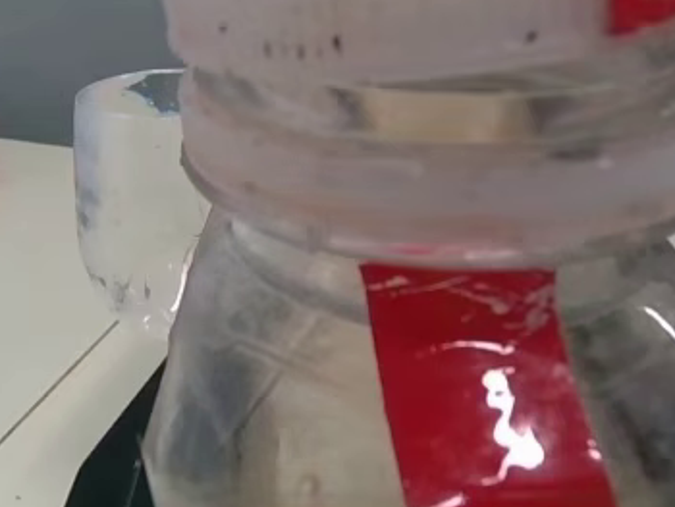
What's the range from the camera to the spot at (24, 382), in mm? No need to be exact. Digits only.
357
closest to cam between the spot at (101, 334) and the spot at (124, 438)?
spot at (124, 438)
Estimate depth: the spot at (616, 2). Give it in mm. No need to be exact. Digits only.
61
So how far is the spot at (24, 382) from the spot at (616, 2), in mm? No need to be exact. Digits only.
351
